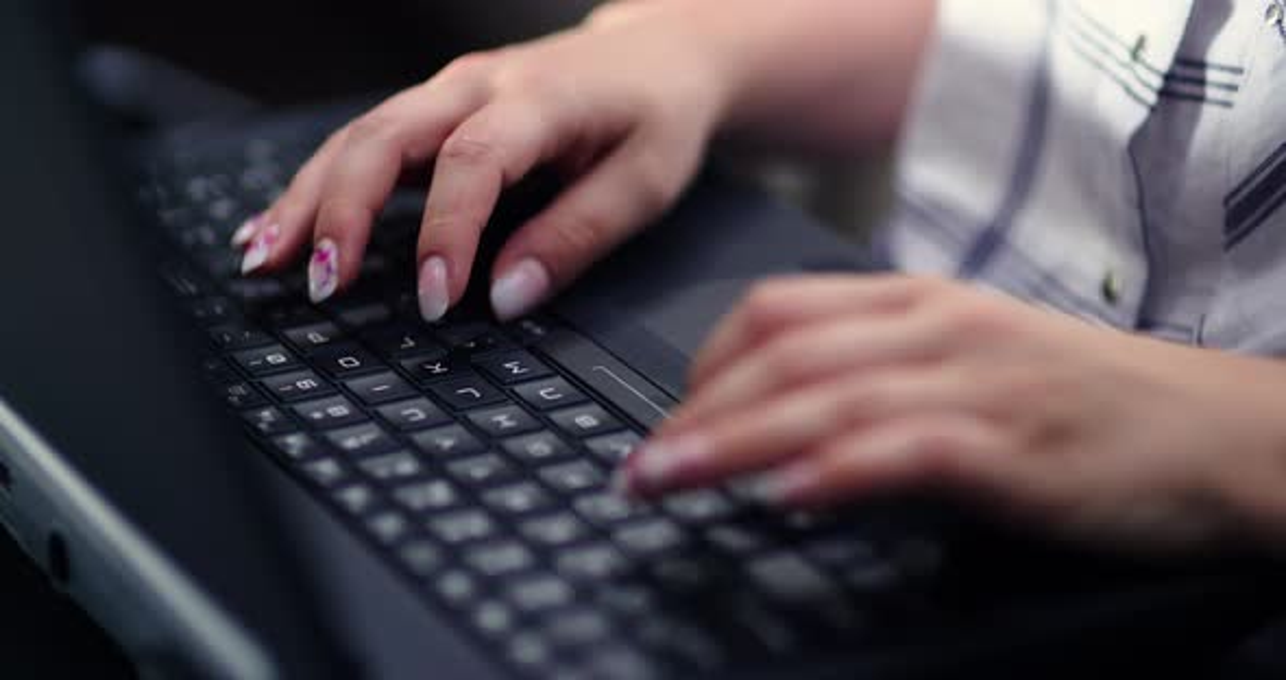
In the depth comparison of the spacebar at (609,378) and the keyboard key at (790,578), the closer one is the keyboard key.
